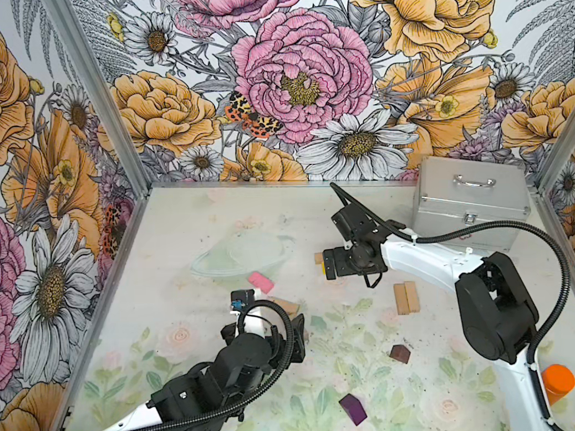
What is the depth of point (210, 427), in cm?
55.7
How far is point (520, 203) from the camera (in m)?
0.99
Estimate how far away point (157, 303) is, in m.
0.99
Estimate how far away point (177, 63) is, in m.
0.99
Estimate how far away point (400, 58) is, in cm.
98.0
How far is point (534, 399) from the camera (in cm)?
61.8
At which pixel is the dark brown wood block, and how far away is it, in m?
(399, 352), 0.898 m
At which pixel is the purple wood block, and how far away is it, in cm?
(352, 406), 83.0 cm
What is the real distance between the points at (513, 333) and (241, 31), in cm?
80.9
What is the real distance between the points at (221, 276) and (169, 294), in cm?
12.6
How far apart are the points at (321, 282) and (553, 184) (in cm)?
76.3
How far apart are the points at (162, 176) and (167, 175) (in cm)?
1.9
